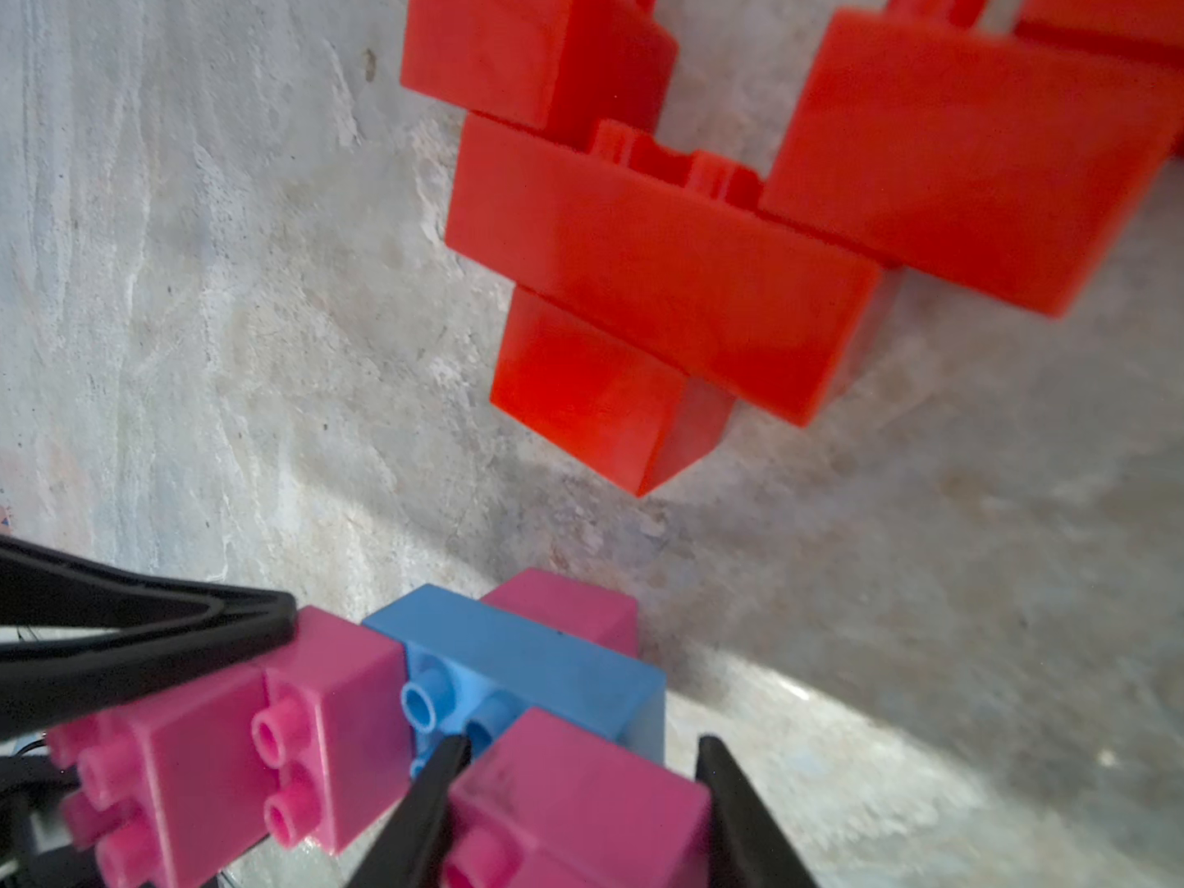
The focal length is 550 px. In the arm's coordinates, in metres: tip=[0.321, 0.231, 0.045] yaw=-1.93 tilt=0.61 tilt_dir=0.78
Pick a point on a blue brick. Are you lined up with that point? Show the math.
Blue brick: pixel (491, 663)
Spot straight below the gripper: (677, 668)
Gap right in the picture ~ -0.023 m
Gap up in the picture ~ 0.012 m
Picture right, in the arm's axes = (cos(yaw), sin(yaw)) = (cos(-1.93), sin(-1.93)) = (-0.352, -0.936)
Picture up, in the arm's axes = (-sin(yaw), cos(yaw)) = (0.936, -0.352)
Move = gap right * picture right + gap up * picture up = -0.023 * (-0.352, -0.936) + 0.012 * (0.936, -0.352) = (0.019, 0.017) m
New position = tip + move = (0.321, 0.231) + (0.019, 0.017) = (0.340, 0.248) m
Length of the move = sqrt(0.019**2 + 0.017**2) = 0.025 m
Lined up (within 0.02 m)? 0.025 >= 0.02, so no
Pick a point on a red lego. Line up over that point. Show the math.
Red lego: pixel (540, 44)
Spot straight below the gripper: (677, 668)
Gap right in the picture ~ -0.009 m
Gap up in the picture ~ 0.104 m
Picture right, in the arm's axes = (cos(yaw), sin(yaw)) = (cos(-1.93), sin(-1.93)) = (-0.352, -0.936)
Picture up, in the arm's axes = (-sin(yaw), cos(yaw)) = (0.936, -0.352)
Move = gap right * picture right + gap up * picture up = -0.009 * (-0.352, -0.936) + 0.104 * (0.936, -0.352) = (0.101, -0.028) m
New position = tip + move = (0.321, 0.231) + (0.101, -0.028) = (0.422, 0.203) m
Length of the move = sqrt(0.101**2 + (-0.028)**2) = 0.105 m
Lined up before the move (within 0.02 m)? 0.105 >= 0.02, so no
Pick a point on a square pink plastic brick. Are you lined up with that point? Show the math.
Square pink plastic brick: pixel (332, 731)
Spot straight below the gripper: (677, 668)
Gap right in the picture ~ -0.040 m
Gap up in the picture ~ 0.004 m
Picture right, in the arm's axes = (cos(yaw), sin(yaw)) = (cos(-1.93), sin(-1.93)) = (-0.352, -0.936)
Picture up, in the arm's axes = (-sin(yaw), cos(yaw)) = (0.936, -0.352)
Move = gap right * picture right + gap up * picture up = -0.040 * (-0.352, -0.936) + 0.004 * (0.936, -0.352) = (0.018, 0.036) m
New position = tip + move = (0.321, 0.231) + (0.018, 0.036) = (0.339, 0.267) m
Length of the move = sqrt(0.018**2 + 0.036**2) = 0.040 m
Lined up (within 0.02 m)? 0.040 >= 0.02, so no
